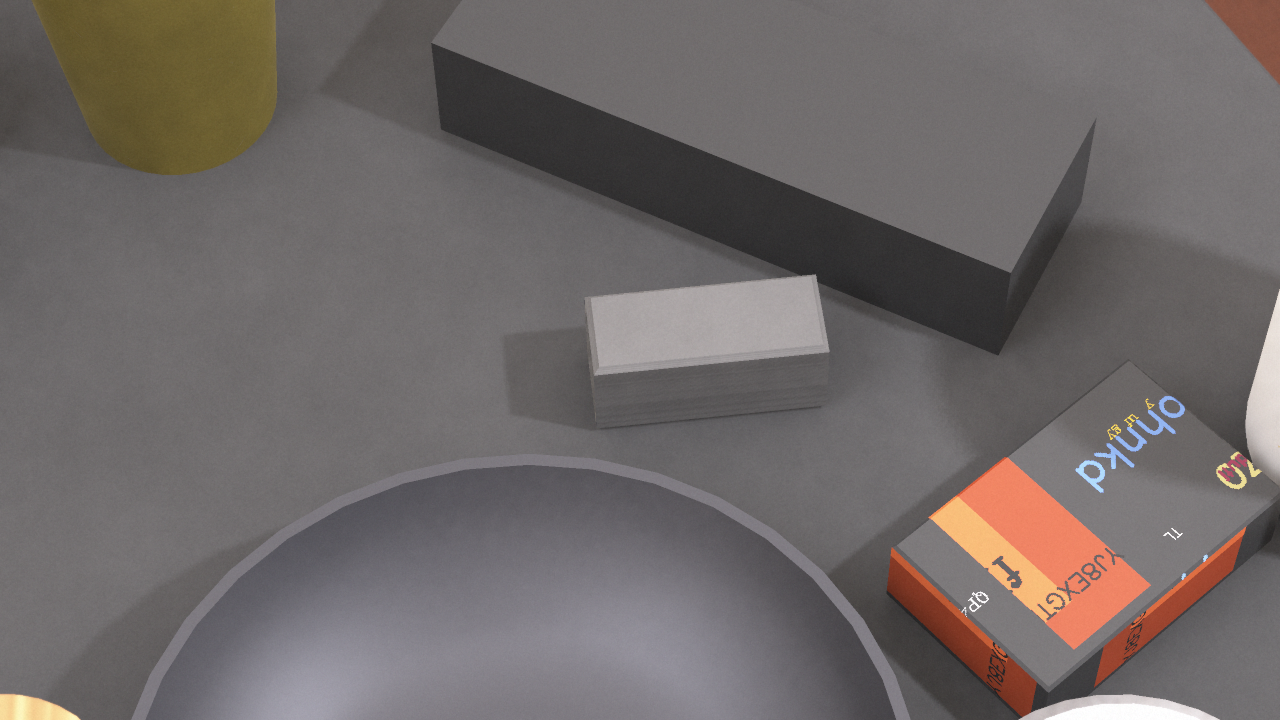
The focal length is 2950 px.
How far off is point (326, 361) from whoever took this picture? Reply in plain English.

From the viewpoint of this photo, point (326, 361) is 0.735 metres away.

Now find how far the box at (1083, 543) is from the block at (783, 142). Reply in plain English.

Between the block at (783, 142) and the box at (1083, 543), the distance is 0.127 metres.

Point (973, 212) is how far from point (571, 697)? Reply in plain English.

The distance separating point (571, 697) and point (973, 212) is roughly 0.153 metres.

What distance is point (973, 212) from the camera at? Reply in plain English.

The distance between the lens and point (973, 212) is 0.714 metres.

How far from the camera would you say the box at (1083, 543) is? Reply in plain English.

From the lens, the box at (1083, 543) is about 0.675 metres away.

